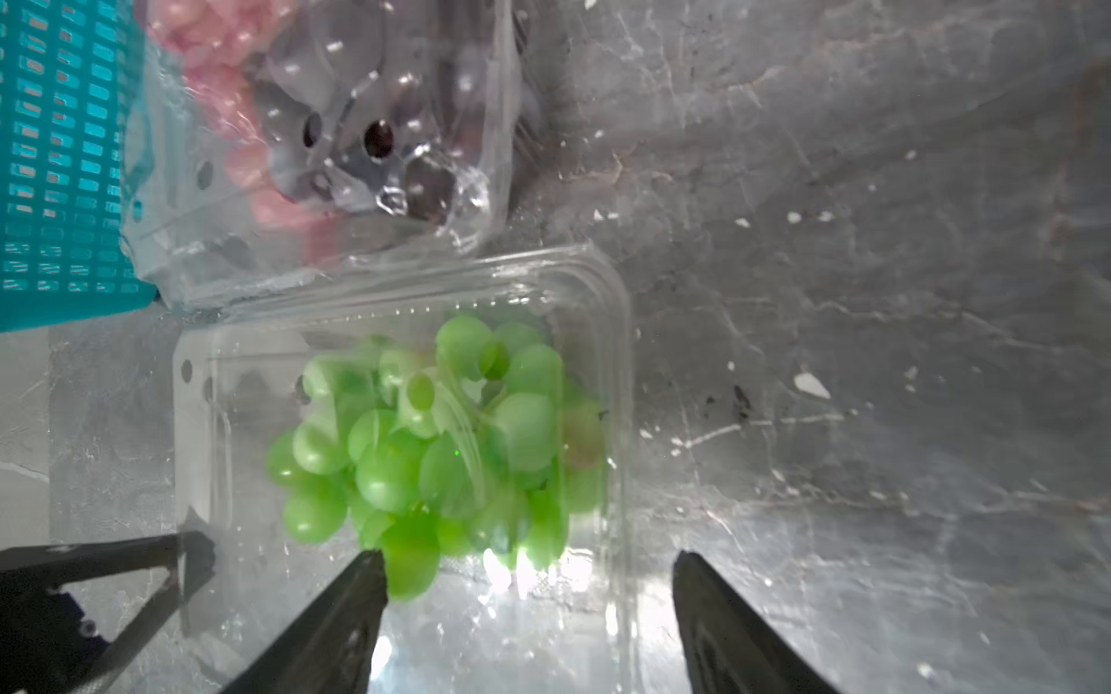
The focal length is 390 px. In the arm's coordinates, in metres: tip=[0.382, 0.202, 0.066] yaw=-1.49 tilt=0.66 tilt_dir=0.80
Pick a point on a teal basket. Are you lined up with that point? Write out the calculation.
Teal basket: at (75, 133)
Where the gripper would land if it went straight down: (604, 498)
Error right in the image ≈ -0.304 m
Error up in the image ≈ 0.170 m
Image right, in the arm's axes = (cos(yaw), sin(yaw)) = (cos(-1.49), sin(-1.49)) = (0.081, -0.997)
Image up, in the arm's axes = (-sin(yaw), cos(yaw)) = (0.997, 0.081)
Move = error right × image right + error up × image up = -0.304 × (0.081, -0.997) + 0.170 × (0.997, 0.081) = (0.145, 0.317) m
Target = tip + move = (0.382, 0.202) + (0.145, 0.317) = (0.527, 0.519) m
Length of the move = √(0.145² + 0.317²) = 0.349 m
Lined up (within 0.02 m)? 0.349 ≥ 0.02, so no
